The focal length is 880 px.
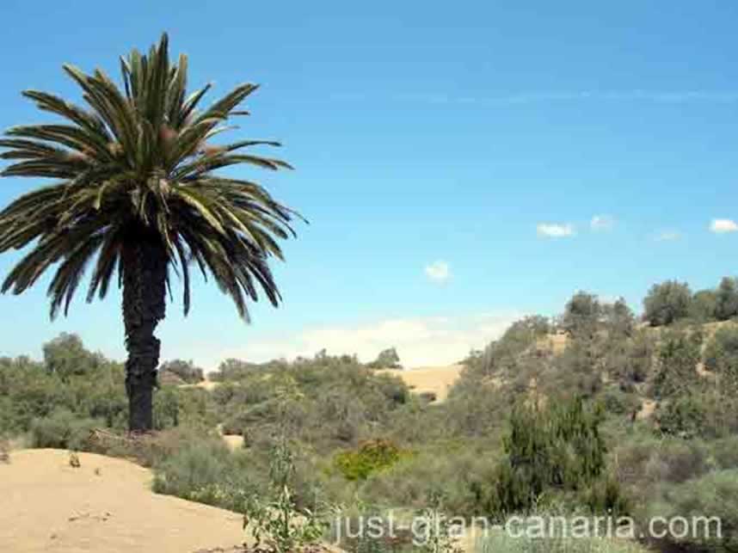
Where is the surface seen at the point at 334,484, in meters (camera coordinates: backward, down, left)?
(-16.73, 3.94, 0.66)

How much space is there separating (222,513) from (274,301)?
32.6 feet

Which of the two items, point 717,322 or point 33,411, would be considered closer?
point 33,411

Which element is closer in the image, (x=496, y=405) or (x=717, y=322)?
(x=496, y=405)

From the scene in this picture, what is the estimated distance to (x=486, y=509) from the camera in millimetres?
17203

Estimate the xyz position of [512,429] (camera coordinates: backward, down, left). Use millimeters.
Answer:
(-18031, 3126, -2924)

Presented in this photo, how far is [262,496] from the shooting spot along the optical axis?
1158 centimetres

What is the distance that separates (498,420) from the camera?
111ft

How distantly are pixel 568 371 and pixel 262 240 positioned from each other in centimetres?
2325

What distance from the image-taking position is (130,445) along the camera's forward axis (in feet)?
57.2

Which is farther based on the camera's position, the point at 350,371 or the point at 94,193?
the point at 350,371

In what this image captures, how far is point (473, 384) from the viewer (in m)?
44.0

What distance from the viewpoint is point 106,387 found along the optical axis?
32188 mm

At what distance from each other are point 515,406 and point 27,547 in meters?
12.1

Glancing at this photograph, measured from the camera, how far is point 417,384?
193ft

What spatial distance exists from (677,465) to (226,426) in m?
21.8

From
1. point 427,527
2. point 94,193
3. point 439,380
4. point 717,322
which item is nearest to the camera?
point 427,527

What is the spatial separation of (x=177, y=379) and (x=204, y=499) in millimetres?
47837

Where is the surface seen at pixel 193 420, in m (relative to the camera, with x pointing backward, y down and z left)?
(-28.80, 4.71, 5.71)

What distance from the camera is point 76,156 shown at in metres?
19.1

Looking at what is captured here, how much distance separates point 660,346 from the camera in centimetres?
3997

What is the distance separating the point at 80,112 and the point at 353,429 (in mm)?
18339

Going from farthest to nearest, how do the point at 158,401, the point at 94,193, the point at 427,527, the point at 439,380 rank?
1. the point at 439,380
2. the point at 158,401
3. the point at 94,193
4. the point at 427,527
